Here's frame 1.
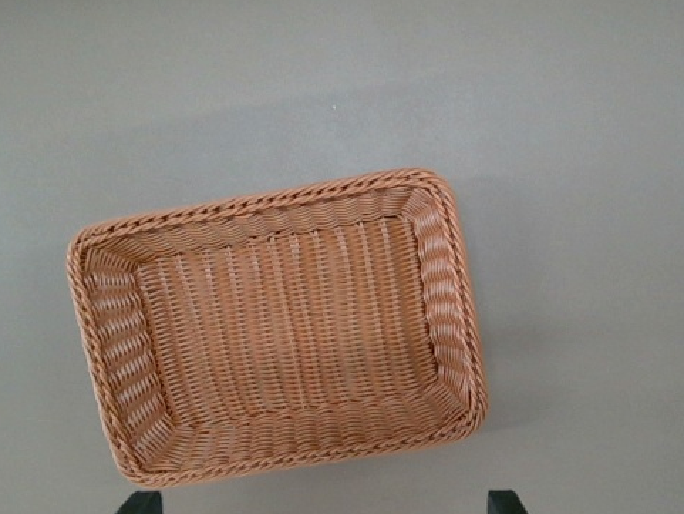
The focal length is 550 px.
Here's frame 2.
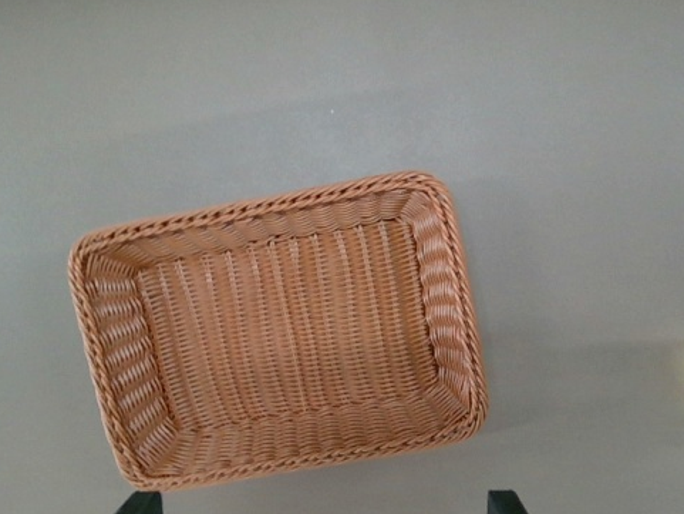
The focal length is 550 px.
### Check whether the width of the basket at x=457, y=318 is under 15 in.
Yes.

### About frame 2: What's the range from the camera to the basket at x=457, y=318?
About 19.2 in.

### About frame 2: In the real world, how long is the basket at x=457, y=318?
About 13.5 in.

